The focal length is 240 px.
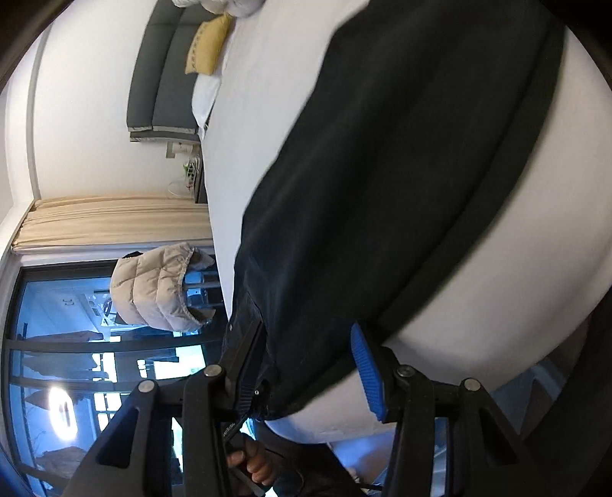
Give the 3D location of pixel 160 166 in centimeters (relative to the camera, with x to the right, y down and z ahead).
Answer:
(-133.2, -88.4, 175.5)

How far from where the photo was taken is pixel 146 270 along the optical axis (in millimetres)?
1130

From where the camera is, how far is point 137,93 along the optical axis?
3.545 feet

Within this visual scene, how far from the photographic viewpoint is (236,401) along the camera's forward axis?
2.75 inches

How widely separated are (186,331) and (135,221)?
1.065 m

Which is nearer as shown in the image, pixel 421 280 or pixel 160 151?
pixel 421 280

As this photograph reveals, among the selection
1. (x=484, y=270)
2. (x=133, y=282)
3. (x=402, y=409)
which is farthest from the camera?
(x=133, y=282)

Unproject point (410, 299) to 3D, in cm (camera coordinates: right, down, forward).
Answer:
(6.5, 2.3, 13.4)

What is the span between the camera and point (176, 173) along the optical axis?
188.9cm

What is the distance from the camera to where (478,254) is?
102 millimetres

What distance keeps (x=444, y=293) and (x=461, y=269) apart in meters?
0.018

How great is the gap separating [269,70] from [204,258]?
1147 mm

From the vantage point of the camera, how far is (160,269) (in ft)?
3.833

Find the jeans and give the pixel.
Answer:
[402,172]

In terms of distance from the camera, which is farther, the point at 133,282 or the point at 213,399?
the point at 133,282

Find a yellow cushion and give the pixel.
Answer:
(208,46)

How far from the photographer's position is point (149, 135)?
141.0 cm

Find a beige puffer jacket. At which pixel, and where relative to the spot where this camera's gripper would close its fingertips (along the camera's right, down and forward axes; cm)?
(160, 287), offset (-78.4, 10.1, 98.5)

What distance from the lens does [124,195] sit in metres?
1.649

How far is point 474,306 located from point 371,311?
0.070 m
